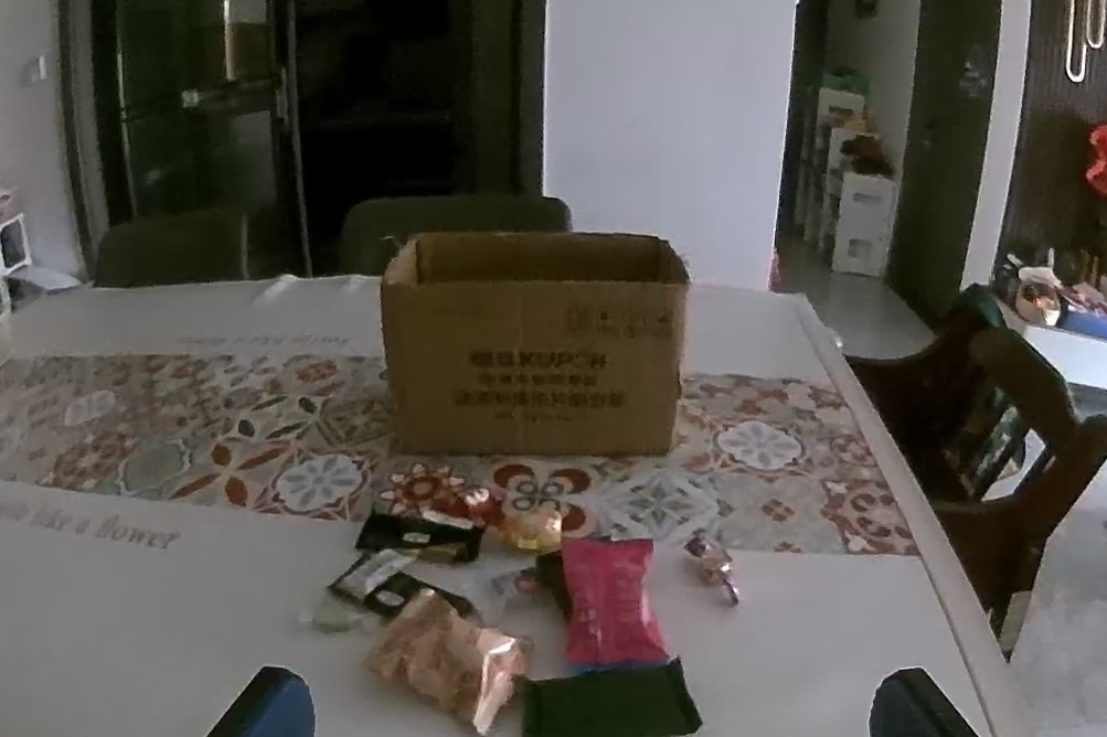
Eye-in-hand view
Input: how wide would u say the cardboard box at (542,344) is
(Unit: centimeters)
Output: 22.4 cm
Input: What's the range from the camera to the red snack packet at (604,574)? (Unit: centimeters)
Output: 38.3 cm
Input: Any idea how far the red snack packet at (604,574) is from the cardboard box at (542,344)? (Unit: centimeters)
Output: 19.5 cm
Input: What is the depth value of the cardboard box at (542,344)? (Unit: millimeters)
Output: 498 mm
